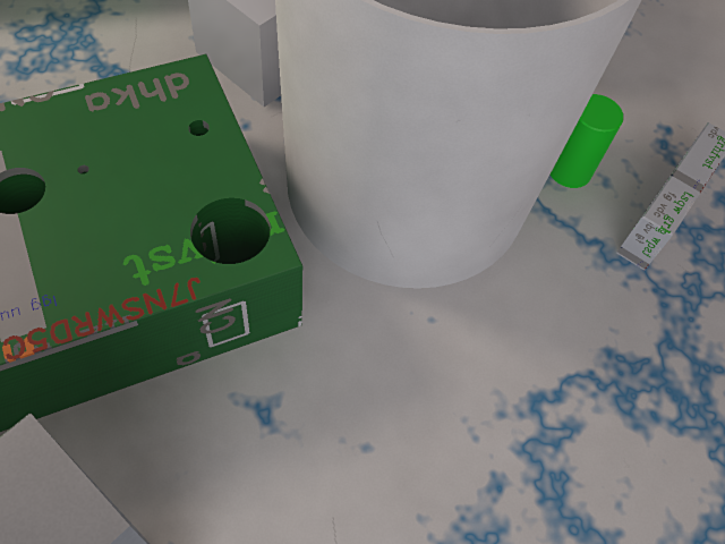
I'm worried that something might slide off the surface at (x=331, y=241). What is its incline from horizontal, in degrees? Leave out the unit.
88

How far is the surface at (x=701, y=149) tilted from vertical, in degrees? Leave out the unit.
90

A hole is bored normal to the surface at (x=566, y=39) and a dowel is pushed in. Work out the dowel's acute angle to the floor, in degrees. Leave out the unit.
1

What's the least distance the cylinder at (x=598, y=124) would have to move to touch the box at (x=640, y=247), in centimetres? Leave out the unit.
3.3

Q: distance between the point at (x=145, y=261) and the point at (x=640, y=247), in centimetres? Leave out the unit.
23.5

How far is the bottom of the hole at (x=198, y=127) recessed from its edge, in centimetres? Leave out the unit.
0.9

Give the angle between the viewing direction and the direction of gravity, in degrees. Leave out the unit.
31

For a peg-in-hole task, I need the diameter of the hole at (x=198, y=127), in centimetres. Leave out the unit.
0.9

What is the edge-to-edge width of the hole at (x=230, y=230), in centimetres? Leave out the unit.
3.3

